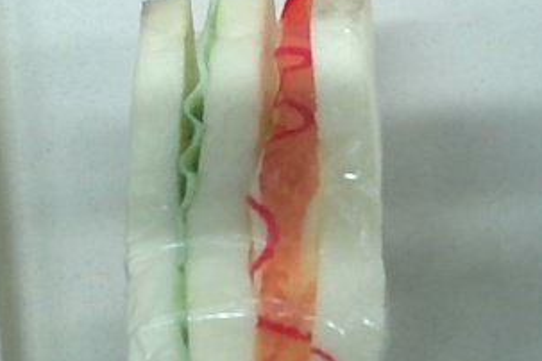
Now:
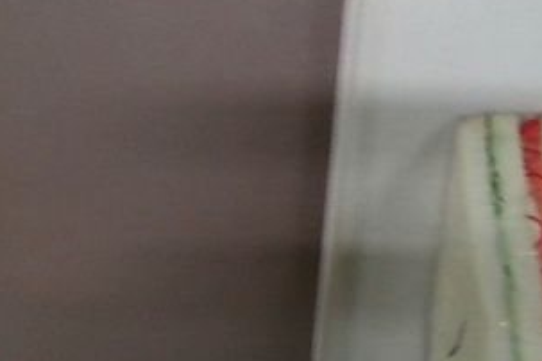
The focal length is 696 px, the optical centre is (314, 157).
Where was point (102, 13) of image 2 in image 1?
out of view
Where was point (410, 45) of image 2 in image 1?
out of view
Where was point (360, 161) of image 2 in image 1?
[22, 137]
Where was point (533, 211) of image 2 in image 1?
[254, 179]
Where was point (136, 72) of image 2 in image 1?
out of view
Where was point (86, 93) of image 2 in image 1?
out of view
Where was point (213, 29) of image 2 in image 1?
out of view
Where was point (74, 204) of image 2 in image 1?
out of view
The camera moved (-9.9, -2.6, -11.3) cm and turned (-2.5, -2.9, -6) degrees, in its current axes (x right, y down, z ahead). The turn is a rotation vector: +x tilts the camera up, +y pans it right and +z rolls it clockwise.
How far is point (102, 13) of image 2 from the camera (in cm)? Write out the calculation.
Same point in image 1: out of view, so can't triangulate
Depth by eye ≈ 31.7 cm
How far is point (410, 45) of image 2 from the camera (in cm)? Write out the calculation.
Same point in image 1: out of view, so can't triangulate
Depth by eye ≈ 31.6 cm
